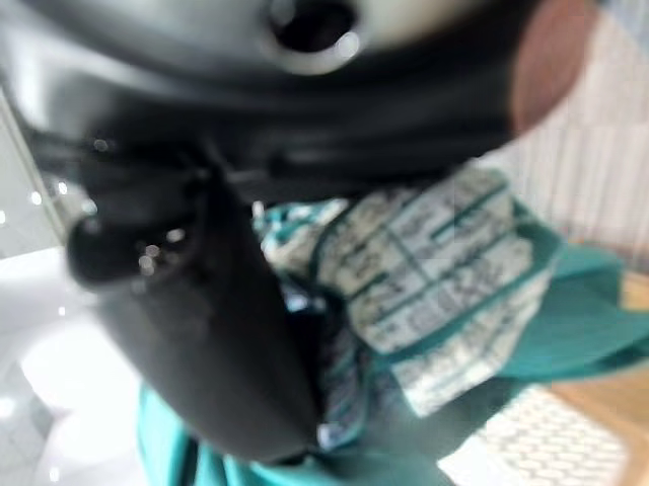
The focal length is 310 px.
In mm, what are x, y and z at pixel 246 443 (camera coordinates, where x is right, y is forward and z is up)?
(-22, 89, -55)

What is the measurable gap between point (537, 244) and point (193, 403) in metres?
0.096

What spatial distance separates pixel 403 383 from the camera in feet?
0.294

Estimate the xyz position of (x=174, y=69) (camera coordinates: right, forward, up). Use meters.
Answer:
(-0.023, 0.048, 0.029)

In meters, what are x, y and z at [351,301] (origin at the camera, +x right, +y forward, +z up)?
(0.008, 0.083, -0.013)

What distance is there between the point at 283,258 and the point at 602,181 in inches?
33.94

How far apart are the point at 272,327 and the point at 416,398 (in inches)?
1.94

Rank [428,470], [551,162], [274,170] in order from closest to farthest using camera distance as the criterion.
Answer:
[274,170]
[428,470]
[551,162]

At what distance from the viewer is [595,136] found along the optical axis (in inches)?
25.67

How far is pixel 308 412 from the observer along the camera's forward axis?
0.298 ft

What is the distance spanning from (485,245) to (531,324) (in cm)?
4.7

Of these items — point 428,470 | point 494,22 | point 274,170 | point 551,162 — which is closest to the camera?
point 494,22

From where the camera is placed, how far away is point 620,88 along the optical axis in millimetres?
588

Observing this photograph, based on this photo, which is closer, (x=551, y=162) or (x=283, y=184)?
(x=283, y=184)

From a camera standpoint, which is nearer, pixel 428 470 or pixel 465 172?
pixel 465 172

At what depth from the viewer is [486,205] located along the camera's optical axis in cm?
7.7

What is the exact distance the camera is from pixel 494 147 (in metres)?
0.065

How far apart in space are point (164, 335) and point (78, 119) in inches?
1.71

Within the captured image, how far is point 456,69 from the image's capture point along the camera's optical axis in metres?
0.051

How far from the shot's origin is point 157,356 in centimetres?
6.9

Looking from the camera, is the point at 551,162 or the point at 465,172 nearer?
the point at 465,172

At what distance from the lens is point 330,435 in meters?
0.095

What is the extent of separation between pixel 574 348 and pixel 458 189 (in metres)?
0.067
